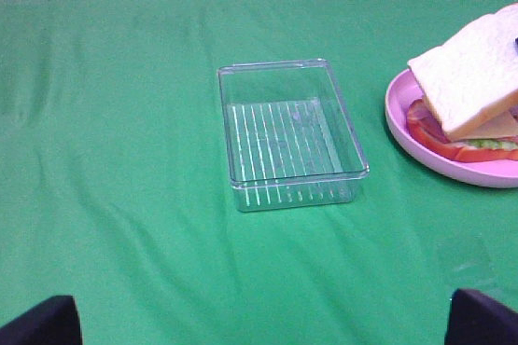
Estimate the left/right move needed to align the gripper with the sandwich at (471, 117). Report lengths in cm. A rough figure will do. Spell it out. right by twenty-two centimetres
